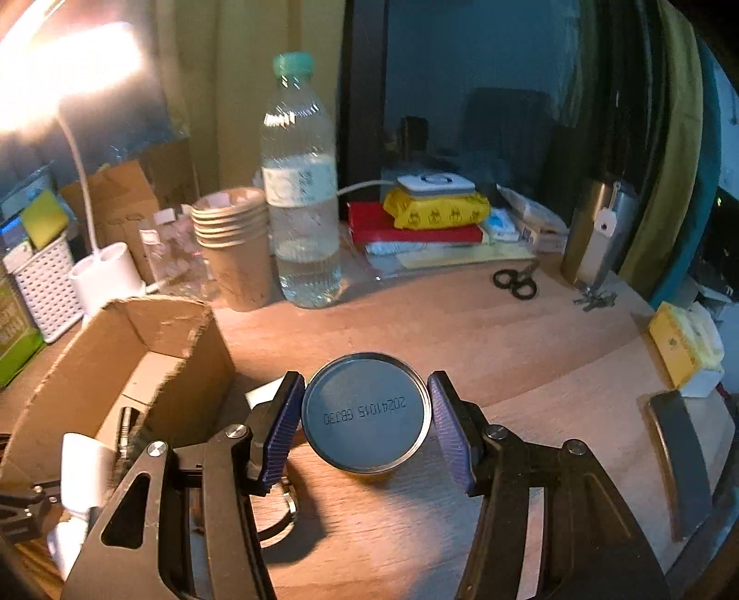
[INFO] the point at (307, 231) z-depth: 0.234 m
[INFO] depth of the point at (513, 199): 0.413 m
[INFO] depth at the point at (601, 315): 0.269 m
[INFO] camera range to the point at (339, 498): 0.140 m
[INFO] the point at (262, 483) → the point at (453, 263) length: 0.336 m
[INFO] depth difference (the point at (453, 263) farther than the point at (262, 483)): 0.289 m
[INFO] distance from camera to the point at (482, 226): 0.384 m
